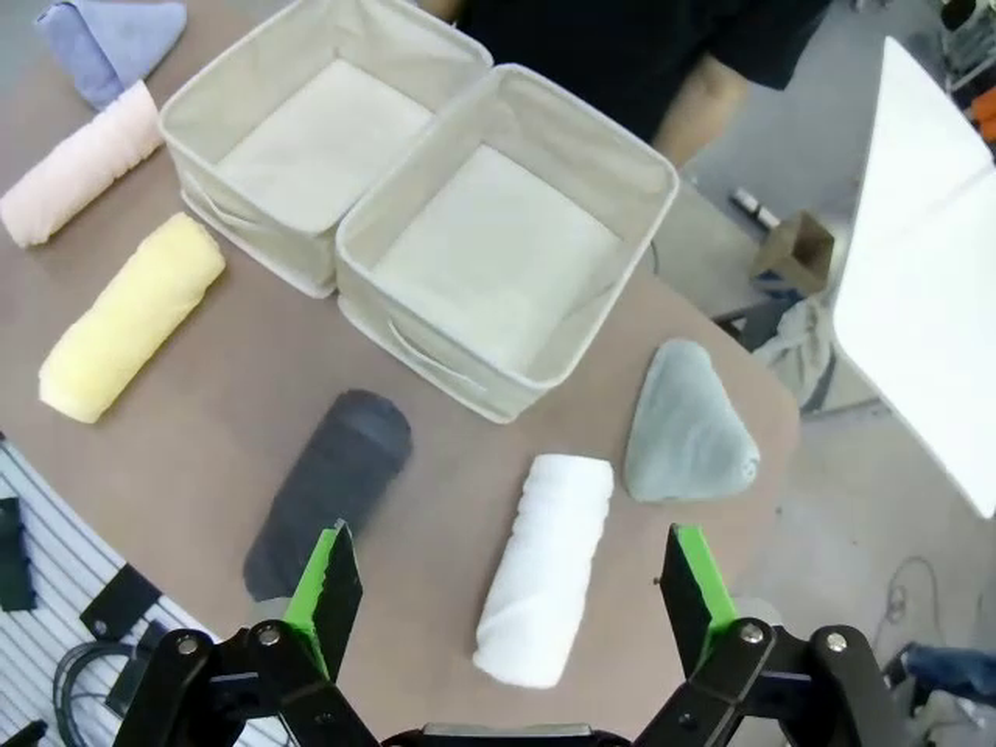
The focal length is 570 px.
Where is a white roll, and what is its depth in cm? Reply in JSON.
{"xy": [534, 607], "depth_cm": 46.2}
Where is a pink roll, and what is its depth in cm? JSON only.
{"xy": [119, 139], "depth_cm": 47.0}
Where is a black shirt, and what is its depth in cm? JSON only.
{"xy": [624, 55], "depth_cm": 55.6}
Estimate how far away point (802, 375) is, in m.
1.204
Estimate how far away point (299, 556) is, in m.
0.432
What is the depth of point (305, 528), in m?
0.438
